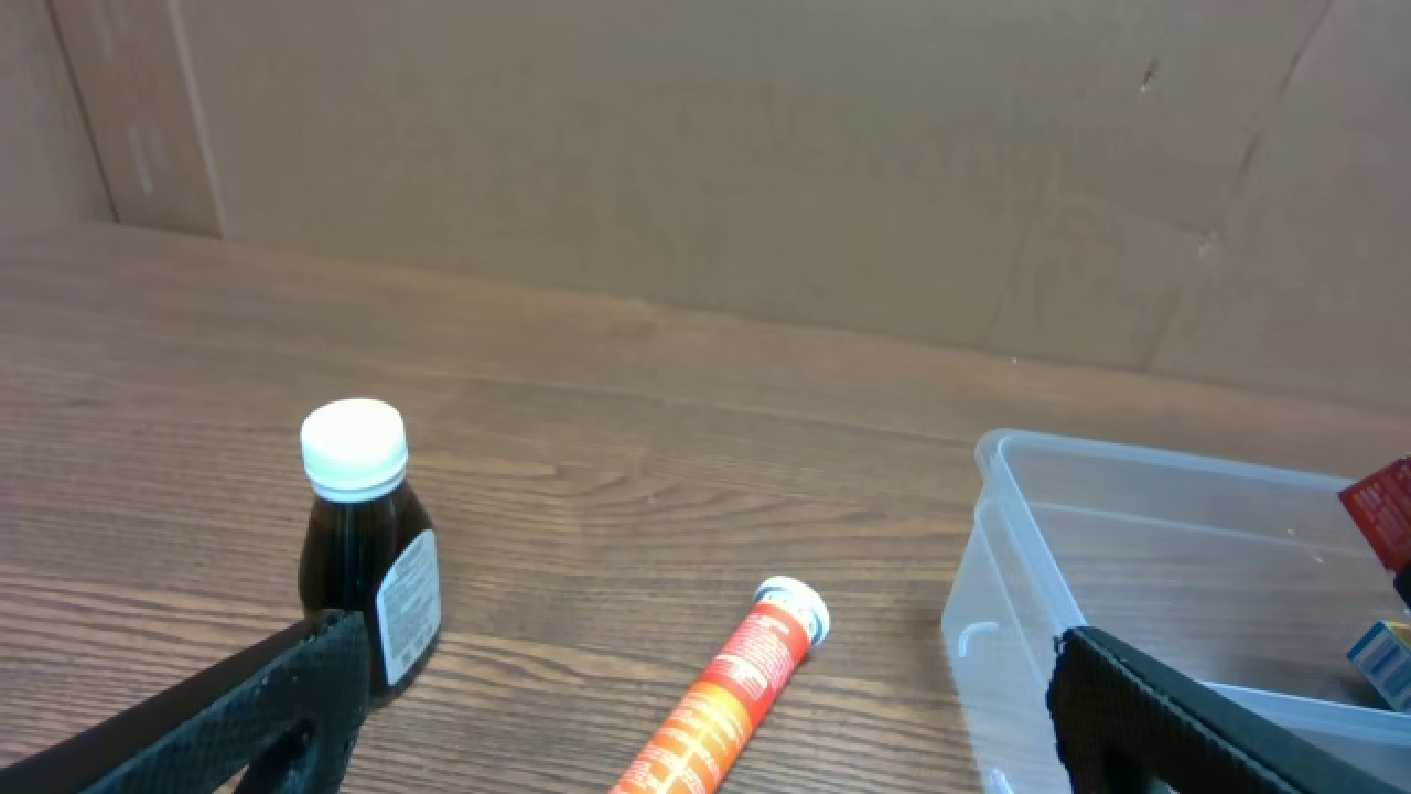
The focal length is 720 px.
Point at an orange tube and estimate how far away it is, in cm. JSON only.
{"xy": [688, 757], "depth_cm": 22.8}
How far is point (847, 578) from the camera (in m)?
0.35
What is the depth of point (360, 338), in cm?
49.6
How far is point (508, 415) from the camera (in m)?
0.43
